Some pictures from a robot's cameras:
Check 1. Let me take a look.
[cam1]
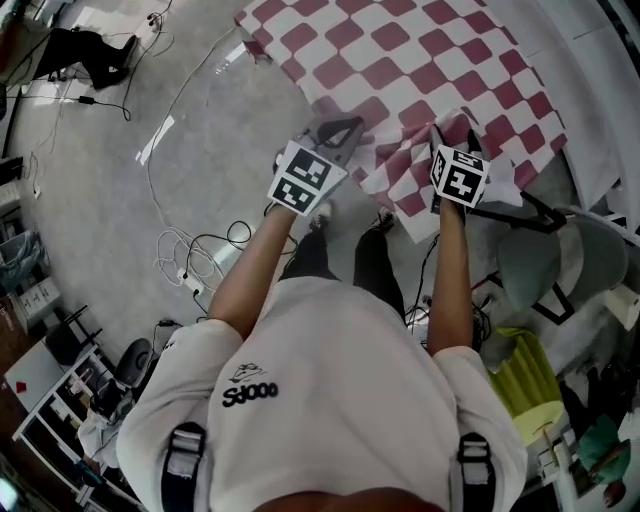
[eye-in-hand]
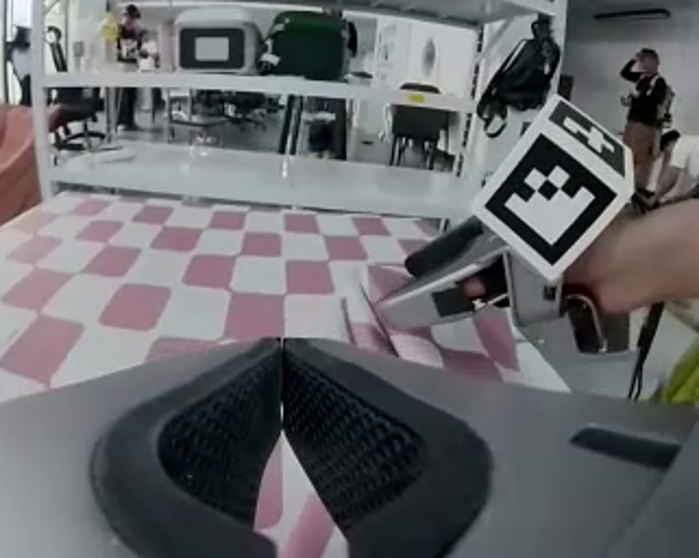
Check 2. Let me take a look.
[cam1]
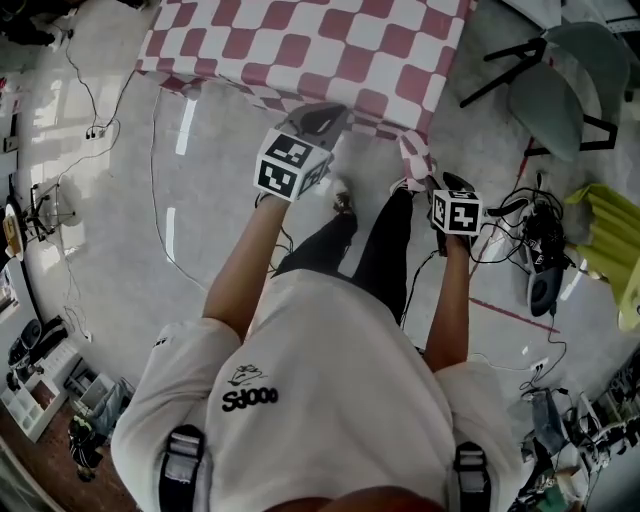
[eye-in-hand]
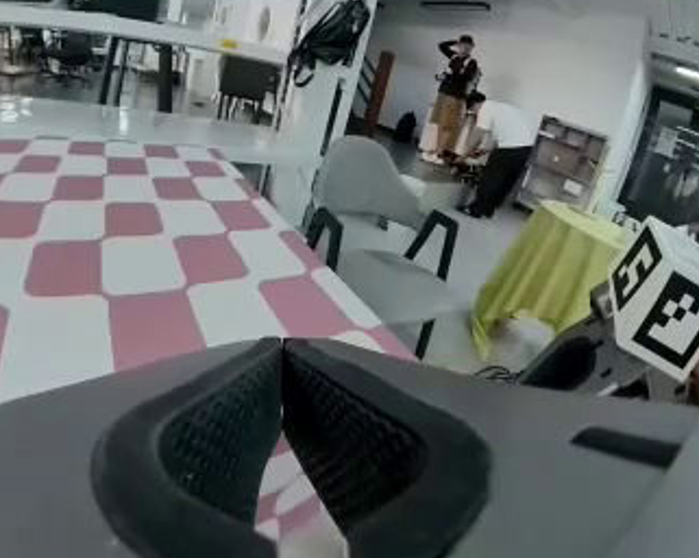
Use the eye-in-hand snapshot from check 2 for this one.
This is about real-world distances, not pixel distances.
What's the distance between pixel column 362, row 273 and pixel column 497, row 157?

118.0 inches

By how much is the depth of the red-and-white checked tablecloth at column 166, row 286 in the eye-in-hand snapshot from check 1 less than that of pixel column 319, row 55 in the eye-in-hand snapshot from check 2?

26.9 inches

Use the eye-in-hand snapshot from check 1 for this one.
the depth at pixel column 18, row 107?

44.5 inches

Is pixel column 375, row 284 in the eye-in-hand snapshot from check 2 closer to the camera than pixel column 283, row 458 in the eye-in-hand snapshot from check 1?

nope

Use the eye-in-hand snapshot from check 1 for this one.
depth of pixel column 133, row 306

13.4 inches

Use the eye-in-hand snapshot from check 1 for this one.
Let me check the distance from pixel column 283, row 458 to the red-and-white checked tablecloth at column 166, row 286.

10.1 inches

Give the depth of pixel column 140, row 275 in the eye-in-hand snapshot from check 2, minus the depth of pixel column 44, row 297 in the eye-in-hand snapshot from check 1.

-1.8 inches

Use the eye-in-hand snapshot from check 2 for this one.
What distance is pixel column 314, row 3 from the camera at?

51.3 inches

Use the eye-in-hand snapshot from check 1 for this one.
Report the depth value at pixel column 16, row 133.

44.4 inches

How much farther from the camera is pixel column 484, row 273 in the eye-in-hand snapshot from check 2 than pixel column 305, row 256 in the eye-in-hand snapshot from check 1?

79.3 inches

